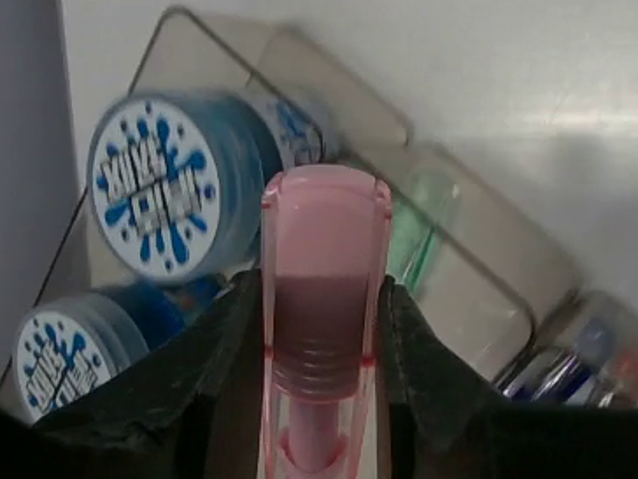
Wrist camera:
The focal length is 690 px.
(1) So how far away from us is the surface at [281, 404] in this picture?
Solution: 14.8cm
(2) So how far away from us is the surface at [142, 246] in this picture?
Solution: 23.3cm
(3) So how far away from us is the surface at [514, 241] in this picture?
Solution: 23.5cm
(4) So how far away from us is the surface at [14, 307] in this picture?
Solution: 37.5cm
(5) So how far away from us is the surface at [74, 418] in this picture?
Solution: 7.4cm
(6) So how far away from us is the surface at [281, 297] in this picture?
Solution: 13.9cm
